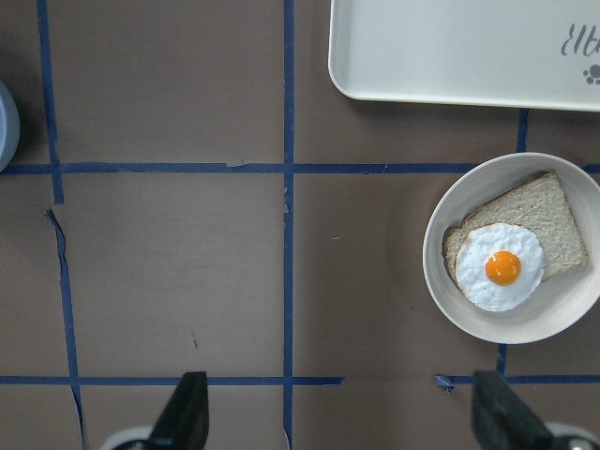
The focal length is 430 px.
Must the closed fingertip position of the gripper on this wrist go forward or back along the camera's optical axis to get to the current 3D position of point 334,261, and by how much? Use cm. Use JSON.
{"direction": "forward", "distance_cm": 30.8}

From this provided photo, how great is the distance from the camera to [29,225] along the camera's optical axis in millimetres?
459

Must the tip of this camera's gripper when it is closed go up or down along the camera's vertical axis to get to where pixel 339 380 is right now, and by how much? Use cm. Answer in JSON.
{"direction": "down", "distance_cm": 11.6}

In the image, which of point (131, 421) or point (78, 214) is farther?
point (131, 421)

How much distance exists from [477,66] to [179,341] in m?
0.427

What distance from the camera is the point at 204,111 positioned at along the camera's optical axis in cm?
44.1

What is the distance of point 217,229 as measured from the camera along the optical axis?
0.461 m

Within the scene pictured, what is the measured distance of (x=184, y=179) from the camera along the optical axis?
45.2 cm

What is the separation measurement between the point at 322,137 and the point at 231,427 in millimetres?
344

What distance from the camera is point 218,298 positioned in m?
0.474

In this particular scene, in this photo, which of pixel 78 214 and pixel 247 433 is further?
pixel 247 433

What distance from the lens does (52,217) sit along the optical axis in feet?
1.501

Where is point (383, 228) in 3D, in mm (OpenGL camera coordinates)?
(87, -2, -463)

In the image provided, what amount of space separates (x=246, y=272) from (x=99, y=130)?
0.209 meters

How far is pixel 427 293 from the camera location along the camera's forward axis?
0.476 m

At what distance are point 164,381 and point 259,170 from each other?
0.855 ft

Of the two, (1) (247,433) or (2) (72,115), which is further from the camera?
(1) (247,433)

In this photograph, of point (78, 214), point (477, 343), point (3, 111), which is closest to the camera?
point (3, 111)

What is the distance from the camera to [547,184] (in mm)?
435

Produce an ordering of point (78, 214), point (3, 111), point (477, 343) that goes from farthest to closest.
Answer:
point (477, 343) > point (78, 214) > point (3, 111)

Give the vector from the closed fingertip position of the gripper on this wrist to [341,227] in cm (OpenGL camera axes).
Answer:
(2.9, 5.7, -30.2)

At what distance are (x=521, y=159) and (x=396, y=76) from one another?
0.149 metres

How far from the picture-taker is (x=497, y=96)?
17.27 inches

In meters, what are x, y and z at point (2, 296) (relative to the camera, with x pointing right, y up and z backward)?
(-0.327, -0.076, -0.471)

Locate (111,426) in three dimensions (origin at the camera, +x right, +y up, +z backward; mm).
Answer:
(-220, -229, -498)

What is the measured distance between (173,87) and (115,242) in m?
0.173

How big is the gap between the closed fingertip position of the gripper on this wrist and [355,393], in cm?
36.2
